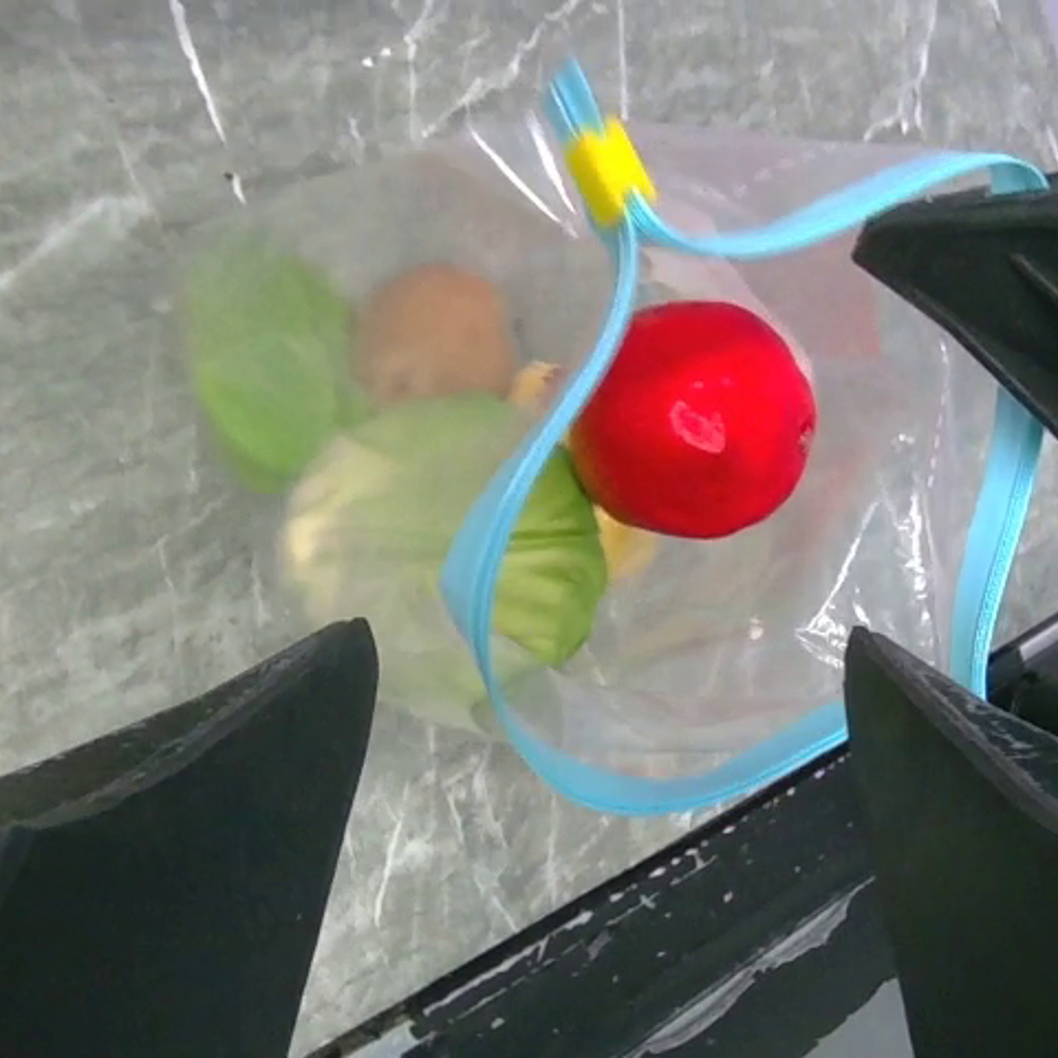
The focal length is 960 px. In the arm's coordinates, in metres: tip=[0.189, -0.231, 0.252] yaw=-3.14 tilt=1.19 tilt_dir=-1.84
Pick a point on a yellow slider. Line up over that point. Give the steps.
Yellow slider: pixel (609, 162)
Where the gripper would land: (266, 700)
Error right in the image ≈ 0.015 m
Error up in the image ≈ 0.107 m
Image right, in the arm's axes = (cos(yaw), sin(yaw)) = (cos(-3.14), sin(-3.14)) = (-1.000, -0.002)
Image up, in the arm's axes = (-sin(yaw), cos(yaw)) = (0.002, -1.000)
Move = error right * image right + error up * image up = 0.015 * (-1.000, -0.002) + 0.107 * (0.002, -1.000) = (-0.015, -0.107) m
Goal = tip + move = (0.189, -0.231) + (-0.015, -0.107) = (0.174, -0.338) m
Length of the move = sqrt((-0.015)^2 + (-0.107)^2) = 0.108 m
Already lined up (within 0.02 m)? 0.108 >= 0.02, so no
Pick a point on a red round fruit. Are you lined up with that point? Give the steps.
Red round fruit: pixel (693, 422)
Where the gripper would land: (266, 700)
Error right in the image ≈ 0.066 m
Error up in the image ≈ 0.070 m
Image right, in the arm's axes = (cos(yaw), sin(yaw)) = (cos(-3.14), sin(-3.14)) = (-1.000, -0.002)
Image up, in the arm's axes = (-sin(yaw), cos(yaw)) = (0.002, -1.000)
Move = error right * image right + error up * image up = 0.066 * (-1.000, -0.002) + 0.070 * (0.002, -1.000) = (-0.066, -0.070) m
Goal = tip + move = (0.189, -0.231) + (-0.066, -0.070) = (0.123, -0.301) m
Length of the move = sqrt((-0.066)^2 + (-0.070)^2) = 0.096 m
Lined up (within 0.02 m)? 0.096 >= 0.02, so no
